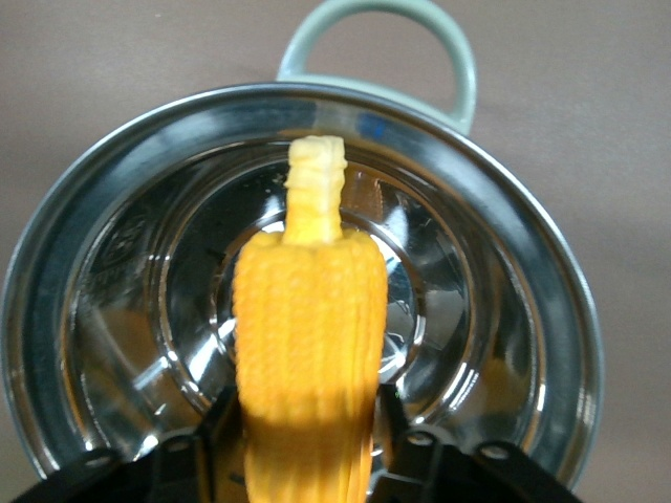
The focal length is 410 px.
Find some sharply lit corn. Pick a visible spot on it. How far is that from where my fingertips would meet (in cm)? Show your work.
Where the fingertips would meet: pixel (311, 400), depth ~ 16.4 cm
Sharply lit corn: pixel (305, 346), depth ~ 13.8 cm
Forward = object depth - fingertip depth = 13.8 - 16.4 = -2.6 cm
Right of the fingertips ~ 0.0 cm
Down from the fingertips ~ -2.8 cm
Total distance = sqrt(forward**2 + right**2 + down**2) = sqrt((-2.6)**2 + 0.0**2 + (-2.8)**2) = 3.8 cm
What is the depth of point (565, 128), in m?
0.254
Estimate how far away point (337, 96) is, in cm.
14.0
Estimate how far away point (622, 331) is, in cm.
28.1
